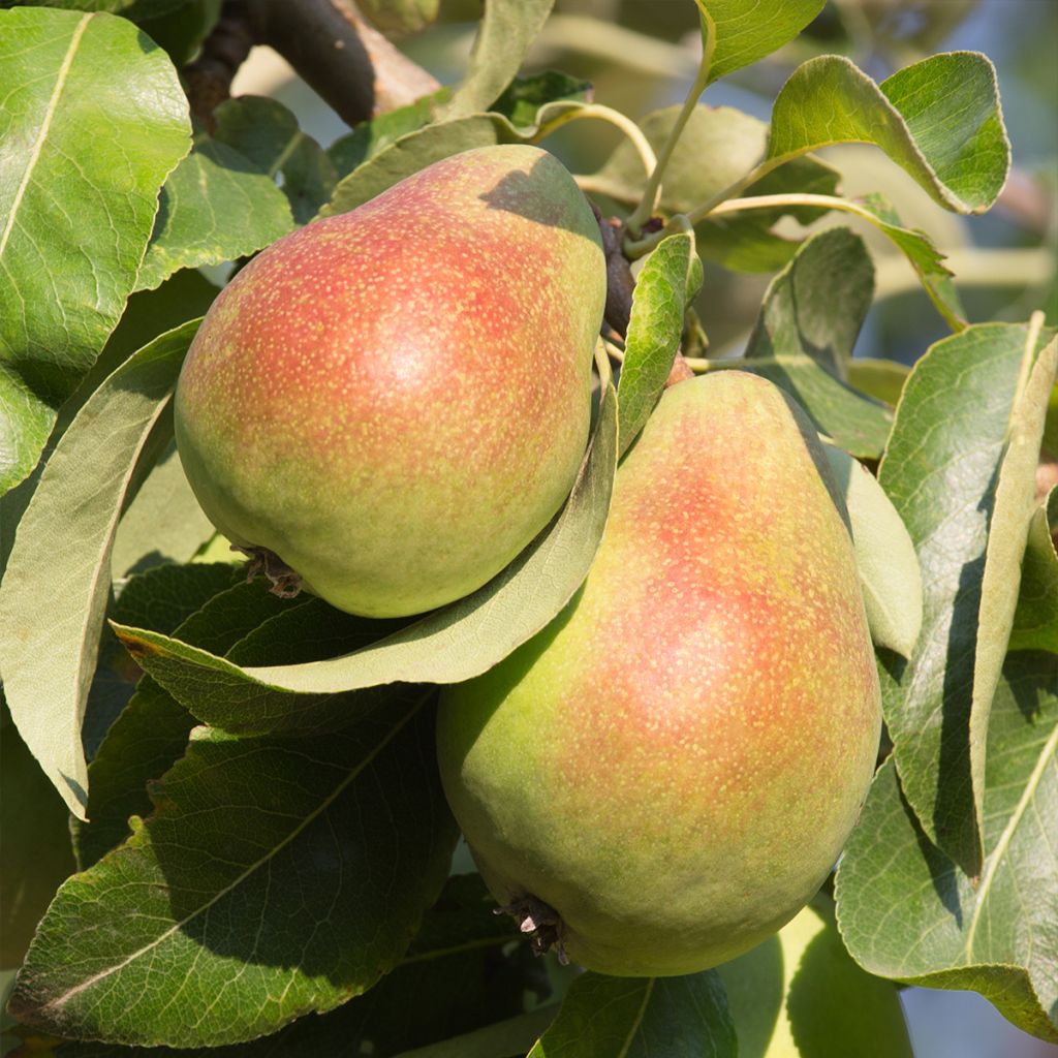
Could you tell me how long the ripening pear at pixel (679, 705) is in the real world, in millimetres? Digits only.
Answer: 90
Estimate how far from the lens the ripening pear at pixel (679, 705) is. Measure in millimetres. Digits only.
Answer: 309
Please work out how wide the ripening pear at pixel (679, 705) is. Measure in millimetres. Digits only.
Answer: 56
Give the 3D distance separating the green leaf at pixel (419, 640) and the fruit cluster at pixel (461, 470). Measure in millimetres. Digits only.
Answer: 30
